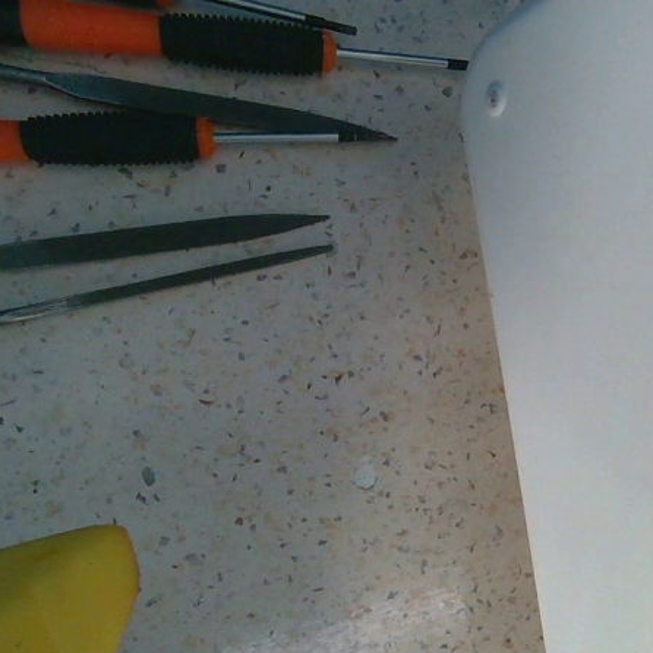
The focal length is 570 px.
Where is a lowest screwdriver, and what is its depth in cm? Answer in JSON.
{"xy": [91, 138], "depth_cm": 14.7}
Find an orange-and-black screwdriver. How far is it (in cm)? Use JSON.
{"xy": [51, 25], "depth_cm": 14.2}
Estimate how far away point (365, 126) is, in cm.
17.3
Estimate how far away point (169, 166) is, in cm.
16.1
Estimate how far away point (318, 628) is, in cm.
17.9
